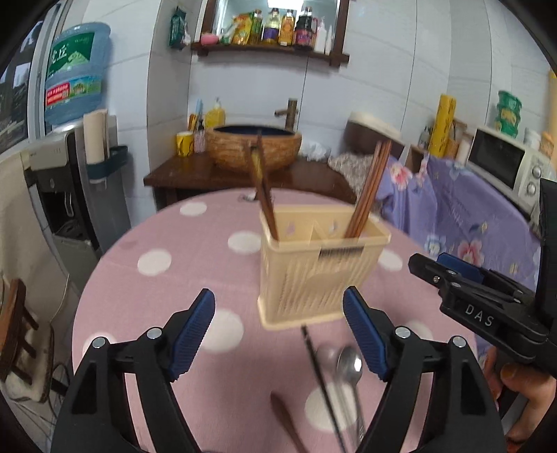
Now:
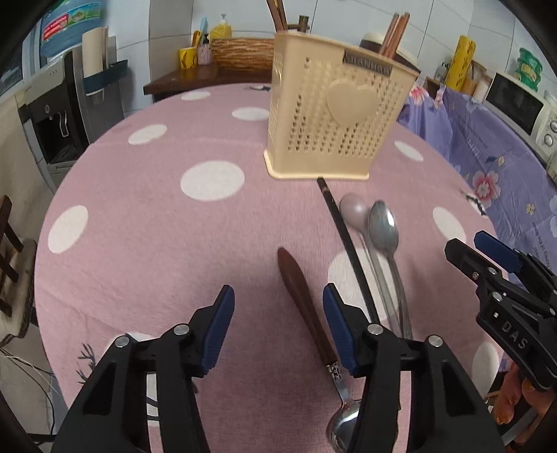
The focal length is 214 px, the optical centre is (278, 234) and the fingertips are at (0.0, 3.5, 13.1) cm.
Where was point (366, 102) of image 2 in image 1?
[339, 275]
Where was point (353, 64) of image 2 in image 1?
[328, 254]
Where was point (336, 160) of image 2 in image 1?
[317, 309]
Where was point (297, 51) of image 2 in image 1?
[280, 258]
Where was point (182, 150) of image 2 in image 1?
[188, 292]
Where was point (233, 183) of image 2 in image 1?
[234, 335]
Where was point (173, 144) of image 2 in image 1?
[179, 283]
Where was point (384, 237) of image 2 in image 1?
[350, 375]
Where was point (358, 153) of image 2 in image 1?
[335, 301]
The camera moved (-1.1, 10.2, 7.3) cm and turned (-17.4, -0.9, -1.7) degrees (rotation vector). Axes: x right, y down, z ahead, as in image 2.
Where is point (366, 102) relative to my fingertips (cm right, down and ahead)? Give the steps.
Match in image 1: (339, 275)
Lens distortion: too large to triangulate
Depth by eye ≈ 16.2 cm
Right of the camera ≈ 8.2 cm
Down from the camera ≈ -12.5 cm
From the fingertips = (right, down, depth) − fingertips = (8.2, -12.5, 16.2) − (0.0, 3.5, 13.1) = (8.2, -16.0, 3.1) cm
Between the fingers? no
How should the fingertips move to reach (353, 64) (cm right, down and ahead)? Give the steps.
Match in image 1: (328, 254)
Lens distortion: too large to triangulate
Depth by eye ≈ 12.9 cm
Right of the camera ≈ 6.2 cm
Down from the camera ≈ -14.2 cm
From the fingertips = (right, down, depth) − fingertips = (6.2, -14.2, 12.9) − (0.0, 3.5, 13.1) = (6.2, -17.7, -0.2) cm
Between the fingers? no
